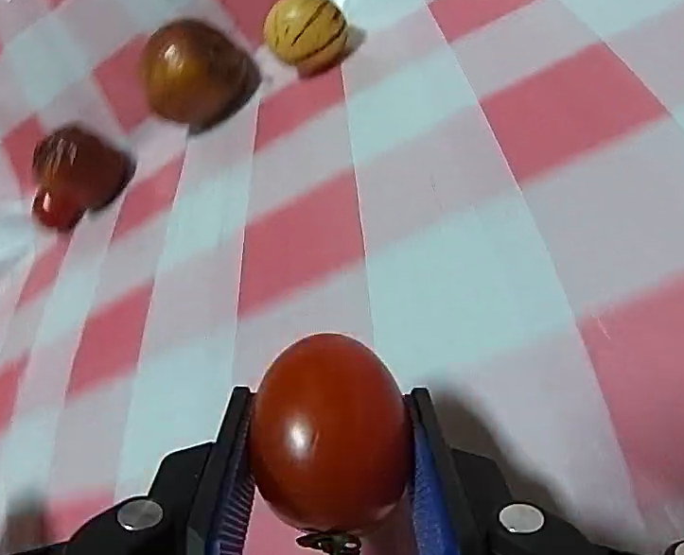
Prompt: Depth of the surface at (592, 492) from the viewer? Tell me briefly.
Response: 11.4 centimetres, roughly.

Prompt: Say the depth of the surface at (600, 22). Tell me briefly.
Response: Maybe 20.5 centimetres.

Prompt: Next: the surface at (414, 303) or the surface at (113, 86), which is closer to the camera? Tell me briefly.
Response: It looks like the surface at (414, 303) is nearer.

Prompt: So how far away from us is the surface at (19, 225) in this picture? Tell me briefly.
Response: The depth is 42.6 centimetres.

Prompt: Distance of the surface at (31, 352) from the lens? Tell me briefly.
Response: Looks like 32.2 centimetres.

